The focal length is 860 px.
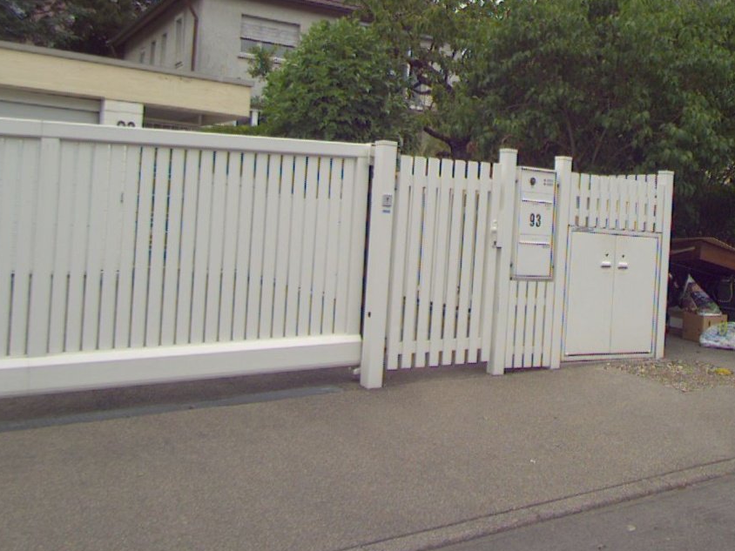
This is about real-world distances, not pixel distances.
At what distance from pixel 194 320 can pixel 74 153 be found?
127cm

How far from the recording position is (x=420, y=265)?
6418 millimetres

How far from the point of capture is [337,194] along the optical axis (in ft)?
20.3

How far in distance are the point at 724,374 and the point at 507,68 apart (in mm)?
3823

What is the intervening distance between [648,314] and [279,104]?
733cm

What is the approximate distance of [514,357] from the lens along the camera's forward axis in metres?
6.97

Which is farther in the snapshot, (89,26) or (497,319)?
(89,26)

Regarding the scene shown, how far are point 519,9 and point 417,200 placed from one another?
3350mm

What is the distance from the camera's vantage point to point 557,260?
23.4 ft

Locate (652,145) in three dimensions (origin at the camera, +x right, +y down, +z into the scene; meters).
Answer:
(2.88, -1.25, 8.42)

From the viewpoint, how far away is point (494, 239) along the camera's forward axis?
6733mm

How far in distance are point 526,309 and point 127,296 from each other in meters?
3.16

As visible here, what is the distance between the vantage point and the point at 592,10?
9092mm

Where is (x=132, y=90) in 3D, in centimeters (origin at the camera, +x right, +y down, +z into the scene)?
(-307, -236, 1135)

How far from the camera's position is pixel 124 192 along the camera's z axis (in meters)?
5.40

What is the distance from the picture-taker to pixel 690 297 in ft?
29.8

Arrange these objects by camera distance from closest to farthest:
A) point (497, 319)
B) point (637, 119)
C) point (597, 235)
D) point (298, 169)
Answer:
point (298, 169) < point (497, 319) < point (597, 235) < point (637, 119)

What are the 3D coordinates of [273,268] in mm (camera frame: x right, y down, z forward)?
(-637, -52, 5982)

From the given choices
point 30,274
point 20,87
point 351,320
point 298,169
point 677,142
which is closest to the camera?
point 30,274

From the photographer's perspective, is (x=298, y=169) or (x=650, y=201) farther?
(x=650, y=201)

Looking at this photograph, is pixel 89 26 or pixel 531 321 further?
pixel 89 26

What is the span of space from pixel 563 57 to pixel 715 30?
5.32 ft

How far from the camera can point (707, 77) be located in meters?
8.49
